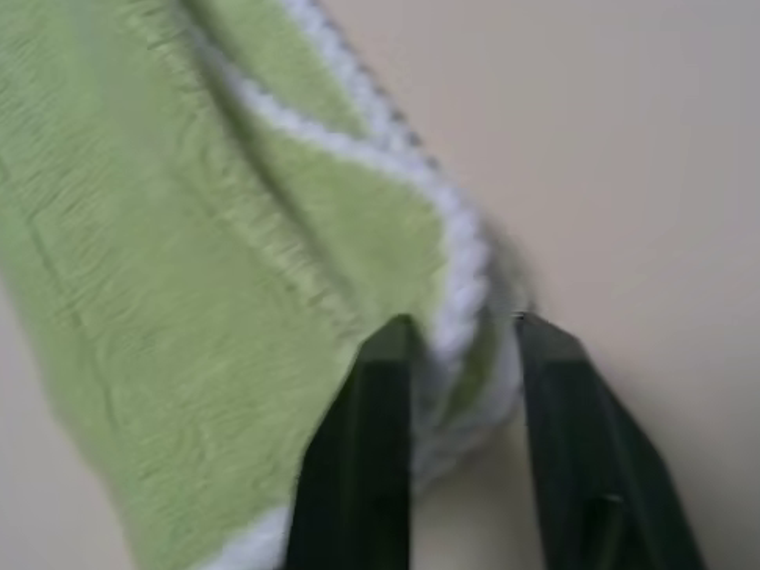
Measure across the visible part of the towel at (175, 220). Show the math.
Real size: about 12.6 cm
Endpoints: (15, 303), (392, 109)
Apparent size = sqrt((392 - 15)^2 + (303 - 109)^2) = 424 px
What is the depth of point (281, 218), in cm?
16.3
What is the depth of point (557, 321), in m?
0.18
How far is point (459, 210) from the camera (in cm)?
14.9
